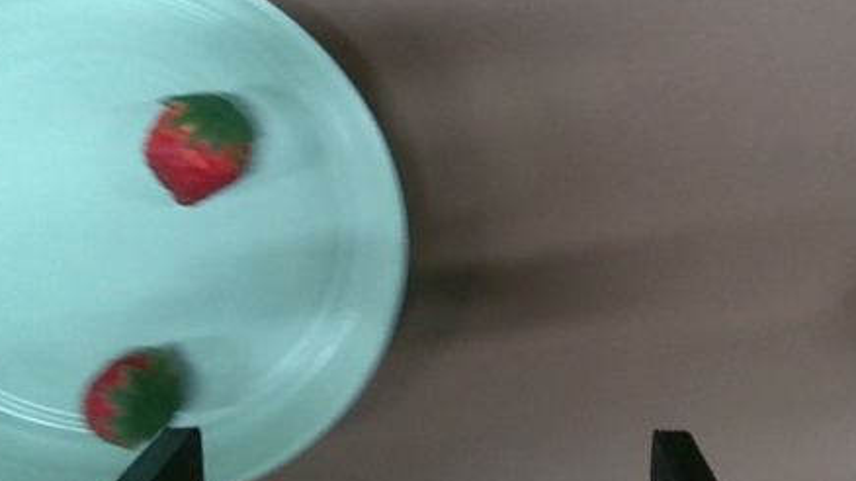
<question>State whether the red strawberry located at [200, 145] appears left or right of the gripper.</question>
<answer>The answer is left.</answer>
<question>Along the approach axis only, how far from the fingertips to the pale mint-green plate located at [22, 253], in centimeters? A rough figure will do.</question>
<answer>9 centimeters along the approach axis.</answer>
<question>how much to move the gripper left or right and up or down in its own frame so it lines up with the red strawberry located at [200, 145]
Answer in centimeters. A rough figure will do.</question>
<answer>Aligning the claw with the red strawberry located at [200, 145] in the tool frame takes 7 centimeters to the left and 6 centimeters up.</answer>
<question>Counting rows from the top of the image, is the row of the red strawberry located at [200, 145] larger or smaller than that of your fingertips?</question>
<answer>The row number is smaller for the red strawberry located at [200, 145].</answer>
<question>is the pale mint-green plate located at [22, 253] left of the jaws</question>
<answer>Yep</answer>
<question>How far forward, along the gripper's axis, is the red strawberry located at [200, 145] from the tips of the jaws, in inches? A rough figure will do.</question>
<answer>3 inches ahead.</answer>
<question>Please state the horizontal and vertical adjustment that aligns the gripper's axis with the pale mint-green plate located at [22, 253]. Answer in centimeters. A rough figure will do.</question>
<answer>The gripper should go 14 centimeters to the left and 2 centimeters up.</answer>
